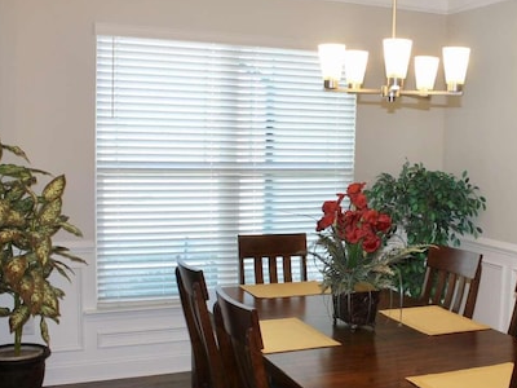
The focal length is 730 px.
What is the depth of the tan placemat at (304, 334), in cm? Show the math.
Opposite edges: (262, 352), (340, 343)
Physical size ≈ 30.9 cm
Apparent size = √((340 - 262)² + (352 - 343)²) = 79 px
Depth = focal length × physical size / apparent size = 730 × 30.9 / 79 = 285.5 cm
